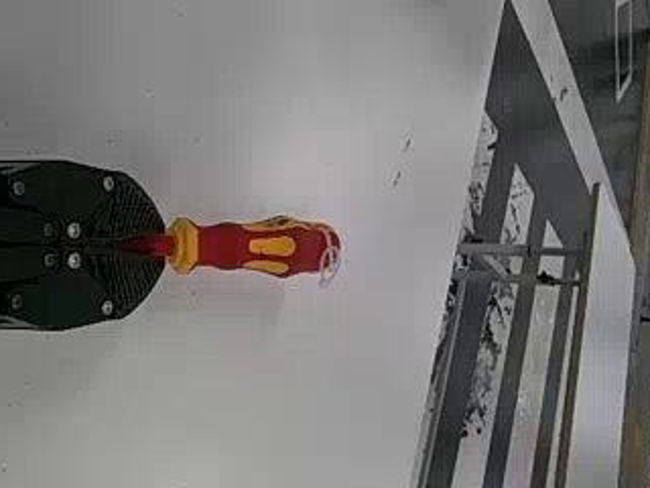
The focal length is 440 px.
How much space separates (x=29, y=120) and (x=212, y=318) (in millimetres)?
142

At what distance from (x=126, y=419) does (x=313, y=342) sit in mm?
146

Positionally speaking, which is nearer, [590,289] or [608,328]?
[590,289]

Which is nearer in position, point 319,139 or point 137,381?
point 137,381

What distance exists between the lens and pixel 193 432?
0.258m

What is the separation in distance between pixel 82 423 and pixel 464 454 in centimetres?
246.9

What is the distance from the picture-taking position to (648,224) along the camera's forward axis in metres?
6.143

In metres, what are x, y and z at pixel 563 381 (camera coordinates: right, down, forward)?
(1.913, 1.106, 3.652)

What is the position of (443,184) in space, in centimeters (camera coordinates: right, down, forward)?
(12.8, -6.5, 48.7)

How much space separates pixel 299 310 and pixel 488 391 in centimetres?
253.2

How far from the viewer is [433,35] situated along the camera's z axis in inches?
18.38

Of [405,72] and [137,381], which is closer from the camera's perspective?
[137,381]

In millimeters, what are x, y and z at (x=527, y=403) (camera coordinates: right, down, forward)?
(1346, 1070, 3027)

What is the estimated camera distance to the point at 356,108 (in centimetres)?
37.1

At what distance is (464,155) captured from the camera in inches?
20.56

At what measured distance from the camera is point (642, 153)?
630.6 centimetres

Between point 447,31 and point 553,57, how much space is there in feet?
11.719

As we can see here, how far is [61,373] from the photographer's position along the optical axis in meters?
0.203

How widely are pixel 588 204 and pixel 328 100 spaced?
15.190 feet

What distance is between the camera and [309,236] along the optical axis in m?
0.238

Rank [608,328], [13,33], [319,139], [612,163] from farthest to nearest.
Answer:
[612,163] > [608,328] > [319,139] > [13,33]

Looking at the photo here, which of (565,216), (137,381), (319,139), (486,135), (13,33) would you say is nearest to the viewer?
(13,33)

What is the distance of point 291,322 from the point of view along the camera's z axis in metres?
0.318
